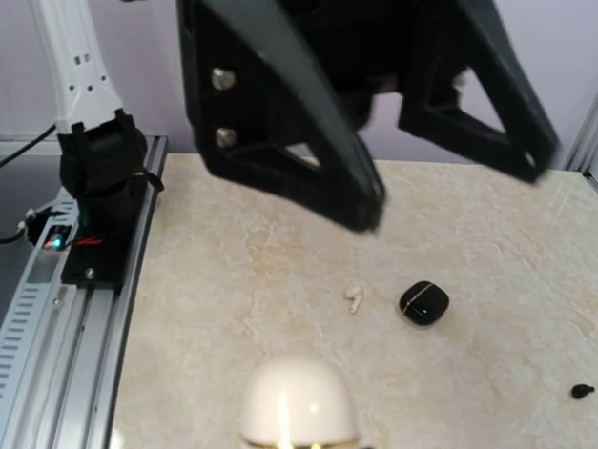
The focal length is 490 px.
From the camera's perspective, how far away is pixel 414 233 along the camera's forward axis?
622 millimetres

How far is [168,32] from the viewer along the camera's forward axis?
64.2 cm

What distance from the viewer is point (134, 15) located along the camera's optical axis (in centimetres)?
62.0

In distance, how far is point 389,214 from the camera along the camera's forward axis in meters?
0.646

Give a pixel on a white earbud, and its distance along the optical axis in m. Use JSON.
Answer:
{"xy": [353, 298], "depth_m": 0.524}

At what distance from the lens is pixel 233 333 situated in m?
0.475

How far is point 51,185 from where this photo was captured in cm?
62.7

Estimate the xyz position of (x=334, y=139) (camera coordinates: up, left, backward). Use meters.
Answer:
(0.019, -0.008, -0.110)

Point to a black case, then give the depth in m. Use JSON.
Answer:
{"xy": [422, 303], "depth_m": 0.496}

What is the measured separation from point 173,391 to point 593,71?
0.800 meters

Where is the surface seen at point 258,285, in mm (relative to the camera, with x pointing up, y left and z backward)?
(-67, 44, -527)

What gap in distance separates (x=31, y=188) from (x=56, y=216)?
0.081 metres

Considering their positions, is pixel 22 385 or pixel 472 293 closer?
pixel 22 385

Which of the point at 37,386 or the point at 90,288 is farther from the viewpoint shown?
the point at 90,288

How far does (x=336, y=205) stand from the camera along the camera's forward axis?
0.381 ft

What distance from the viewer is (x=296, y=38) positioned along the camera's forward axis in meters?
0.118

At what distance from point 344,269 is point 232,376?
18.9 cm

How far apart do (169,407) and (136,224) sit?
0.247 metres
